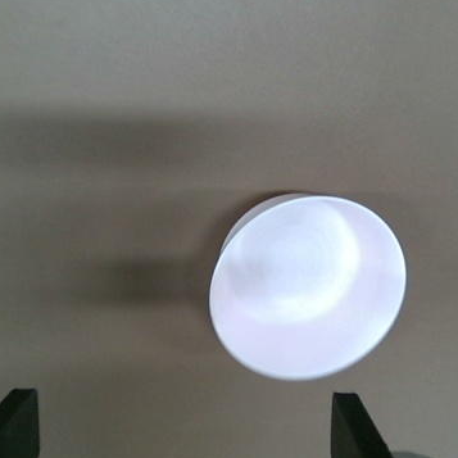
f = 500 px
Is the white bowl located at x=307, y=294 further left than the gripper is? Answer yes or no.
no
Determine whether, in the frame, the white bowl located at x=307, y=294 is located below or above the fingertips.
above
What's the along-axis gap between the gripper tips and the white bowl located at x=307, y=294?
6.9 inches
